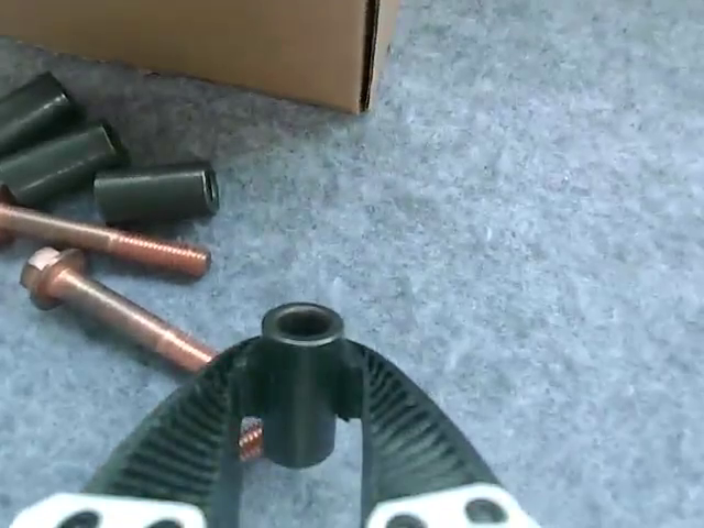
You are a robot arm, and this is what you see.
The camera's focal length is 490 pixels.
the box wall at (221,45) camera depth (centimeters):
16.3
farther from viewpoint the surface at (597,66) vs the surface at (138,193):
surface at (597,66)
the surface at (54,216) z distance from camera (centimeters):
16.8
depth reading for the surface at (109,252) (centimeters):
15.6
